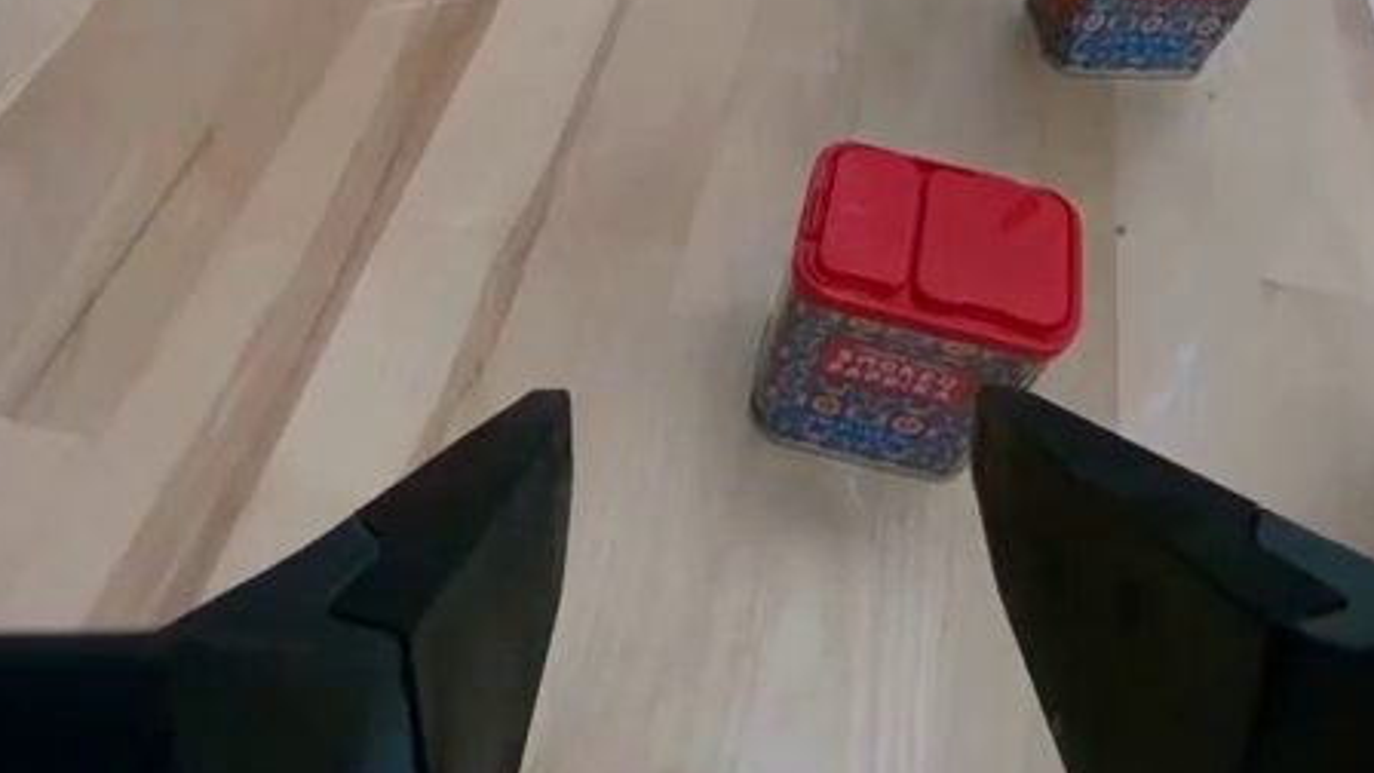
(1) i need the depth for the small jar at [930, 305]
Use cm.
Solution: about 22.1 centimeters
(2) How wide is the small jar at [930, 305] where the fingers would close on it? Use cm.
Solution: about 6.1 centimeters
